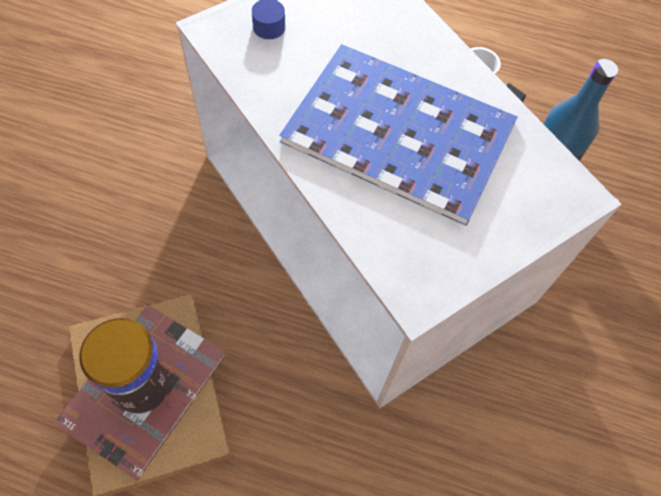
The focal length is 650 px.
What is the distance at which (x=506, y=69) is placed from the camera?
1.232 metres

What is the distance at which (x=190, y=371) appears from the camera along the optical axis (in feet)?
2.951

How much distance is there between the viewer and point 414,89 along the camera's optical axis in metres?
0.794

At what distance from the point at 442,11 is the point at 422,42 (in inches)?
19.81

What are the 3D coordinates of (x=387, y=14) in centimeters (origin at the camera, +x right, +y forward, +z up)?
(7.6, 86.8, 31.4)

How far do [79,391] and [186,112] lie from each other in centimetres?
52.1

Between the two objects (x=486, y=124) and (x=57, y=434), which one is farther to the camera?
(x=57, y=434)

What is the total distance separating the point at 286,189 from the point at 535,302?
1.449ft

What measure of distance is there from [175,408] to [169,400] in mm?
15

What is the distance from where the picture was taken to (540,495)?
88.6 cm

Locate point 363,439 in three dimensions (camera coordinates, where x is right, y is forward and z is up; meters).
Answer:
(0.047, 0.910, -0.270)

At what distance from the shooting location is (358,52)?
0.817 metres

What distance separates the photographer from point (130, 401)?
0.806 metres

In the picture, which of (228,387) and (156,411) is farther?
(228,387)

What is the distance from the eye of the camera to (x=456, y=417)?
3.049 feet

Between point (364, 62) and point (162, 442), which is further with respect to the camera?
point (162, 442)

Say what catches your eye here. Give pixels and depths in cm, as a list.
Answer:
- cylinder [269, 19]: 81.7 cm
- can [118, 355]: 75.8 cm
- book [400, 132]: 76.3 cm

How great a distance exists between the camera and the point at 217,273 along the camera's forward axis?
3.336 ft
